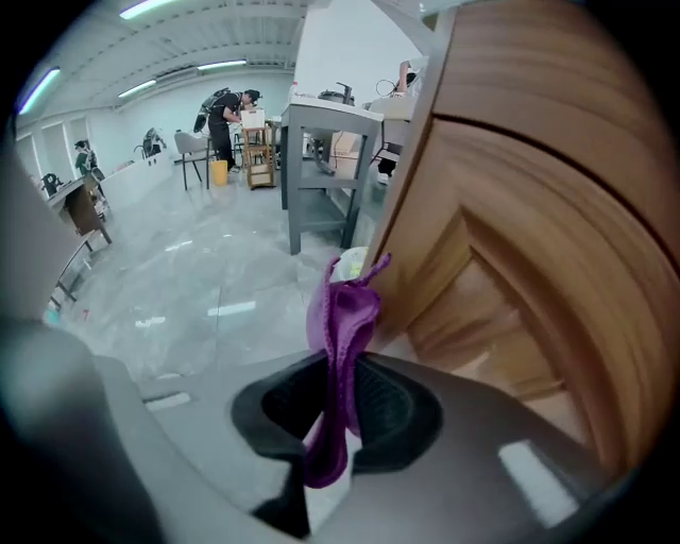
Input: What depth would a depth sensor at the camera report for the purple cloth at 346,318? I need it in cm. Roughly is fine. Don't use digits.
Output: Eleven centimetres
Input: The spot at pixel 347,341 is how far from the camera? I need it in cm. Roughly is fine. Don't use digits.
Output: Ten centimetres
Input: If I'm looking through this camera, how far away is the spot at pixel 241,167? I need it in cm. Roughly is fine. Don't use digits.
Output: Two hundred forty-one centimetres
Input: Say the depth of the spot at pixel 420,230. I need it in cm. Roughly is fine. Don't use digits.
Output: Nine centimetres
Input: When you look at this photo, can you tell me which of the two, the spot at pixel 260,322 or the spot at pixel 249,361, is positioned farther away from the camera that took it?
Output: The spot at pixel 260,322
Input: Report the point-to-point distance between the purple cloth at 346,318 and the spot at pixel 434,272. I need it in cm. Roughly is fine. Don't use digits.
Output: Six centimetres
